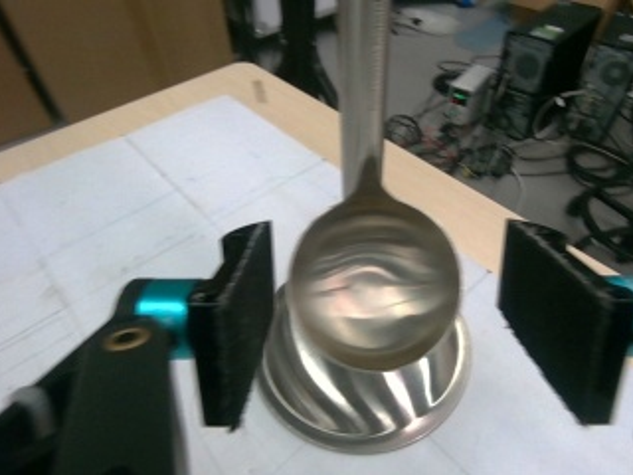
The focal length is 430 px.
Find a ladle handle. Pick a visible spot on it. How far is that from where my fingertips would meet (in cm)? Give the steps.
Where the fingertips would meet: at (377, 262), depth ~ 11.2 cm
Ladle handle: at (366, 94), depth ~ 15.5 cm
Ahead = object depth - fingertip depth = 15.5 - 11.2 = 4.3 cm
Right of the fingertips ~ 0.0 cm
Down from the fingertips ~ -5.8 cm
Straight-line distance = sqrt(ahead**2 + right**2 + down**2) = sqrt(4.3**2 + 0.0**2 + (-5.8)**2) = 7.2 cm
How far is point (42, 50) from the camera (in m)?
1.405
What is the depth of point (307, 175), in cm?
41.9
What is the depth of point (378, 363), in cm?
17.0
